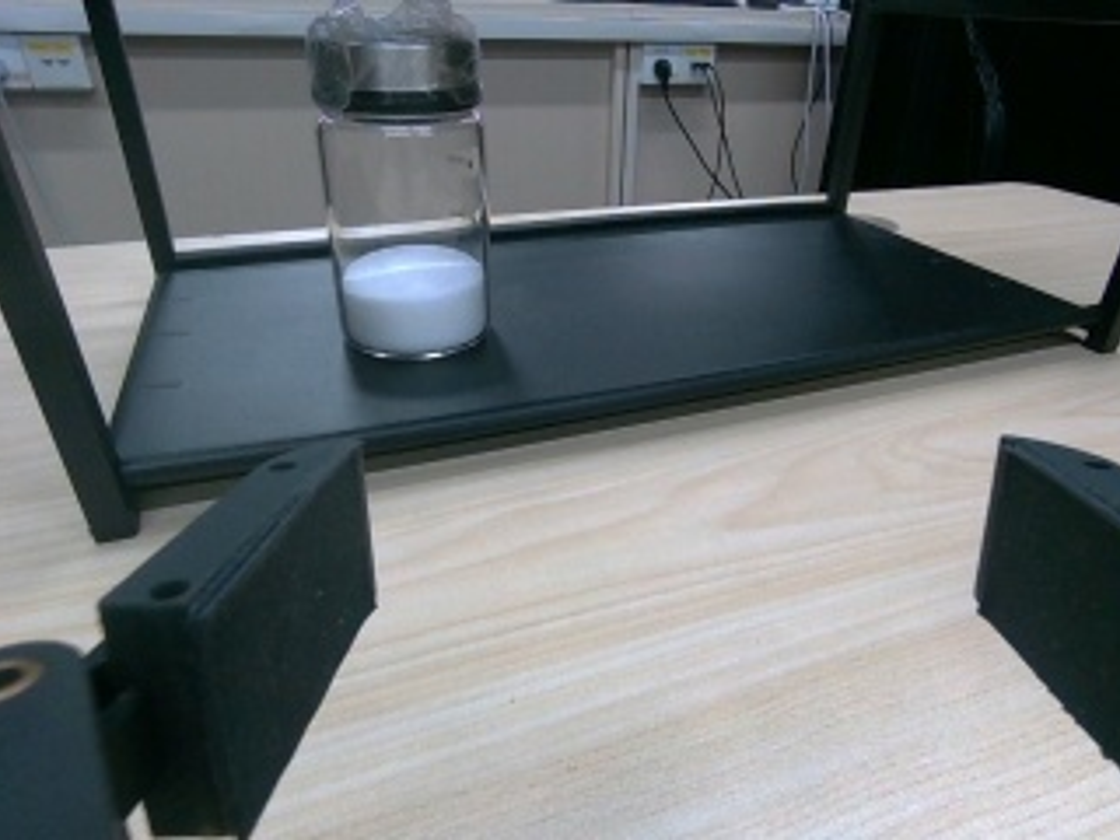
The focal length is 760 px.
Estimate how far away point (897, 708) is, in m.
0.162
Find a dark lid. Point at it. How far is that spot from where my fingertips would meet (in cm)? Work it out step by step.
Where the fingertips would meet: pixel (676, 470), depth ≈ 11.4 cm
Dark lid: pixel (411, 71), depth ≈ 23.5 cm
Ahead = object depth - fingertip depth = 23.5 - 11.4 = 12.1 cm
Right of the fingertips ≈ -7.2 cm
Down from the fingertips ≈ -11.6 cm
Distance = √(ahead² + right² + down²) = √(12.1² + (-7.2)² + (-11.6)²) = 18.2 cm
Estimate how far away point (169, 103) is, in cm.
136.0
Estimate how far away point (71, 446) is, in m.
0.186
